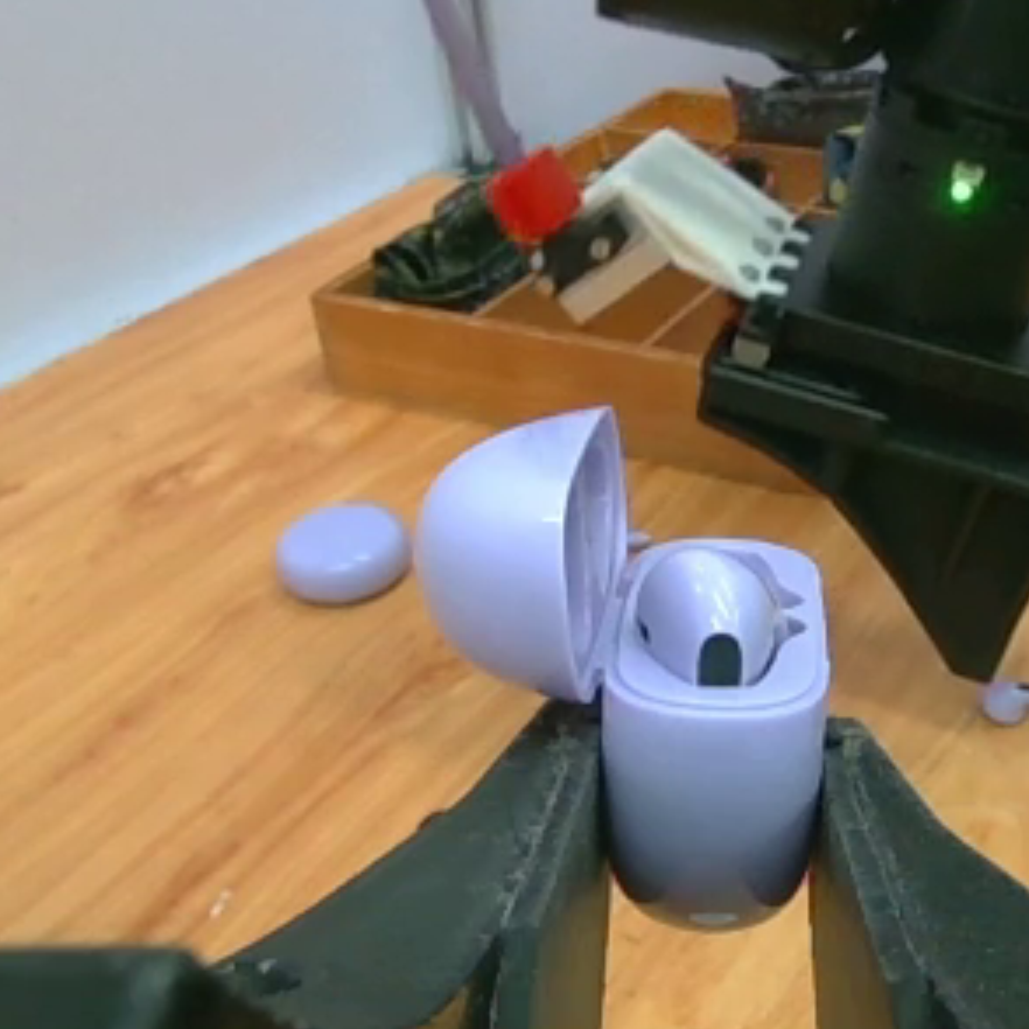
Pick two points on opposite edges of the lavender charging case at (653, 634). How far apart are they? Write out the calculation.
Physical span ~ 4.8 cm
Edge pixels: (511, 433), (810, 856)
Span in pixels = sqrt((810 - 511)**2 + (856 - 433)**2) = 518 px
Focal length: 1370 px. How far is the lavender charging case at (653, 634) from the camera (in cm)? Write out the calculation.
Distance = focal length * physical span / span in pixels = 1370 * 4.8 / 518 = 12.7 cm
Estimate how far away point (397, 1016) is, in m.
0.07
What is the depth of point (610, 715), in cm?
11.8
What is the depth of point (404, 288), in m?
0.62
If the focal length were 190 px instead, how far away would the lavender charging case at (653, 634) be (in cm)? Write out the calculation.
Distance = focal length * physical span / span in pixels = 190 * 4.8 / 518 = 1.8 cm
